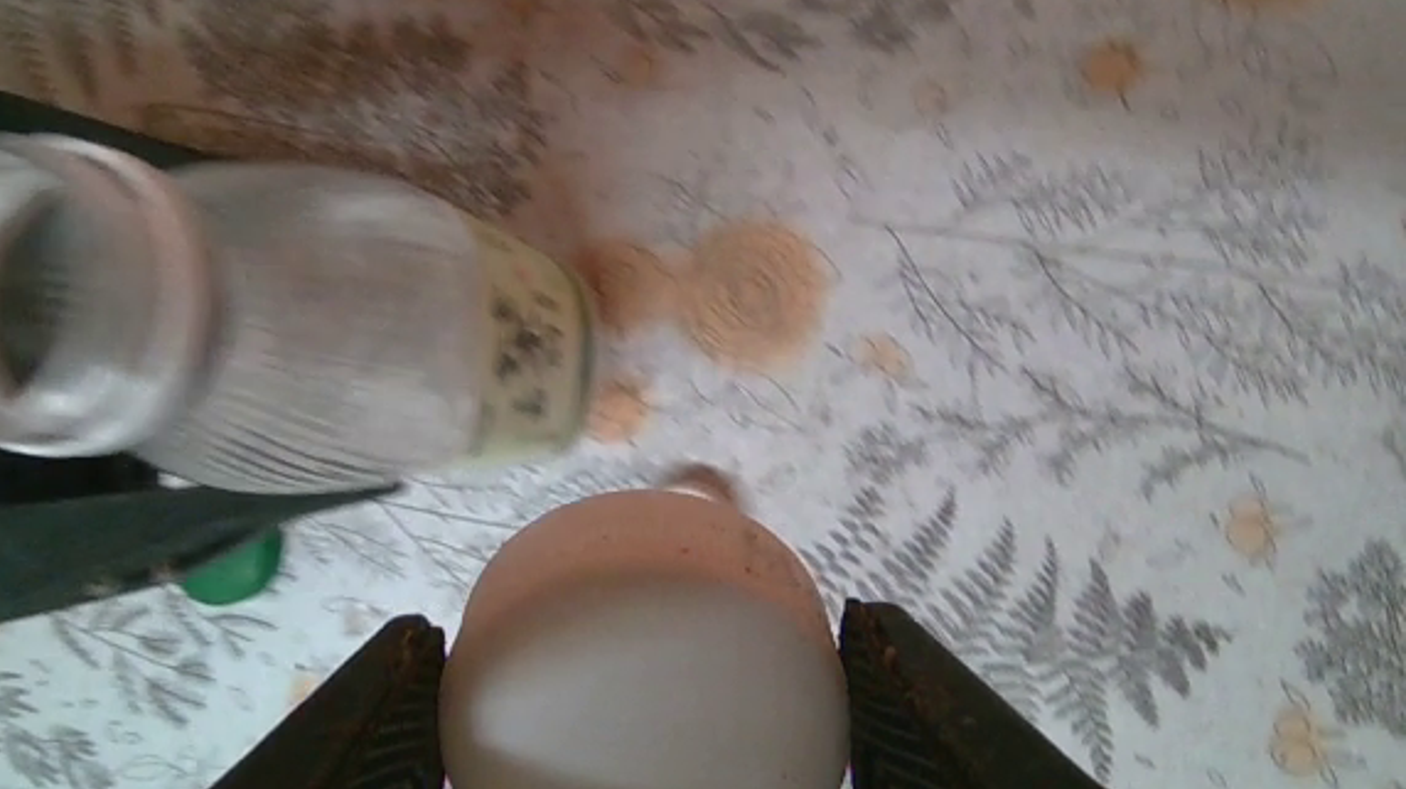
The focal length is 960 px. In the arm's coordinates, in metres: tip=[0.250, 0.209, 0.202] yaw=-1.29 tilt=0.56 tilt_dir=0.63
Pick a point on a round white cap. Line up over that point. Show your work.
Round white cap: at (645, 682)
Where the gripper would land: (643, 656)
Offset right in the picture ≈ 0.001 m
Offset up in the picture ≈ 0.000 m
Picture right, in the arm's axes = (cos(yaw), sin(yaw)) = (cos(-1.29), sin(-1.29)) = (0.277, -0.961)
Picture up, in the arm's axes = (-sin(yaw), cos(yaw)) = (0.961, 0.277)
Move = offset right × picture right + offset up × picture up = 0.001 × (0.277, -0.961) + 0.000 × (0.961, 0.277) = (0.000, -0.001) m
Target = tip + move = (0.250, 0.209) + (0.000, -0.001) = (0.250, 0.208) m
Distance to move = √(0.000² + (-0.001)²) = 0.001 m
Lined up before the move (within 0.02 m)? 0.001 < 0.02, so yes
